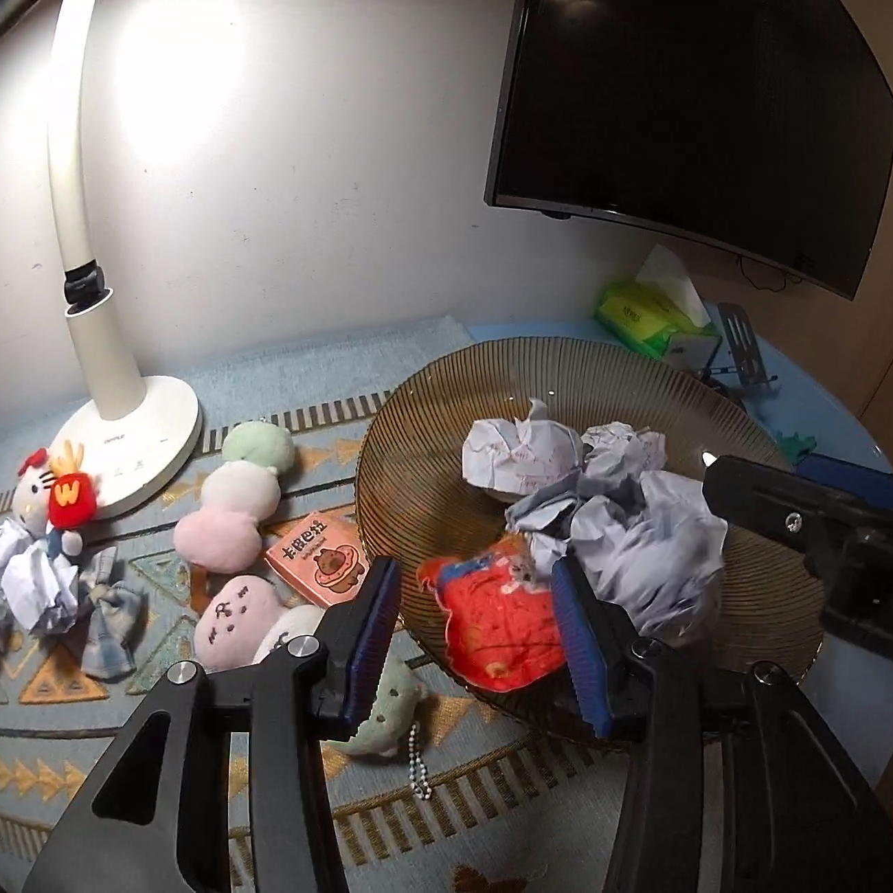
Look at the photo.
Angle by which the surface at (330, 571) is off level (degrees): 0
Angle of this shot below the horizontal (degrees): 43
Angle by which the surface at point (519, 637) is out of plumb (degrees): 87
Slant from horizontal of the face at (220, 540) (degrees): 17
